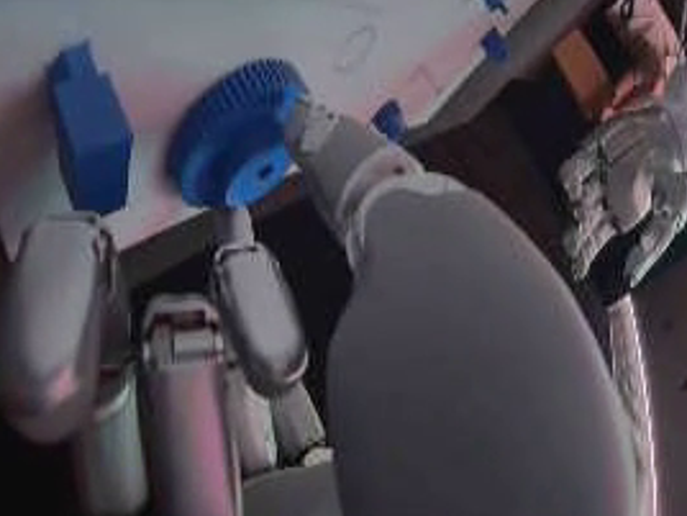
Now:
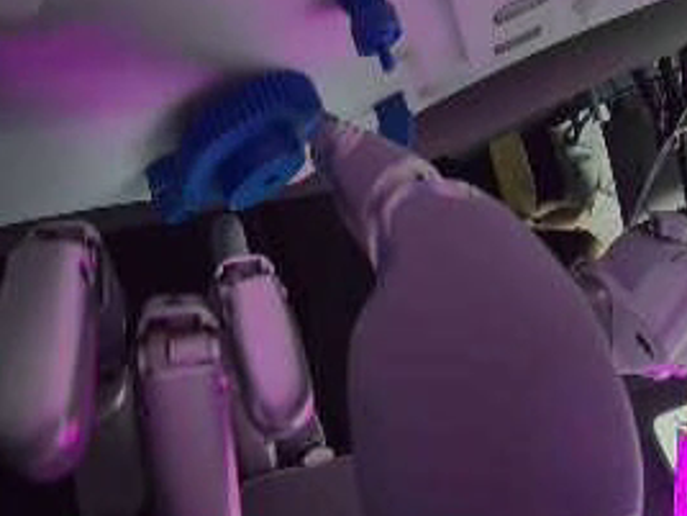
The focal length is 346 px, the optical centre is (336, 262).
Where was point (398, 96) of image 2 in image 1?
[494, 28]
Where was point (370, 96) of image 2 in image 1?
[478, 36]
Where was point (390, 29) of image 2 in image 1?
out of view
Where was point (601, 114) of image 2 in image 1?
out of view
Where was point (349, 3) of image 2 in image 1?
out of view
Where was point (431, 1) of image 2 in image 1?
out of view
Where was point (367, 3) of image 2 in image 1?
out of view
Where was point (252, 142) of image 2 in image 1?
moved
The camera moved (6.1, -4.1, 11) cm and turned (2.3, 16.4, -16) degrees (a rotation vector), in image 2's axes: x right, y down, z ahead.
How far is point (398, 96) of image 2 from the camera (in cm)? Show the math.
Same point in image 1: (494, 28)
Lens distortion: too large to triangulate
Depth by eye ≈ 18.6 cm
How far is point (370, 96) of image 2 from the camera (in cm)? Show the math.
Same point in image 1: (478, 36)
Lens distortion: too large to triangulate
Depth by eye ≈ 17.6 cm
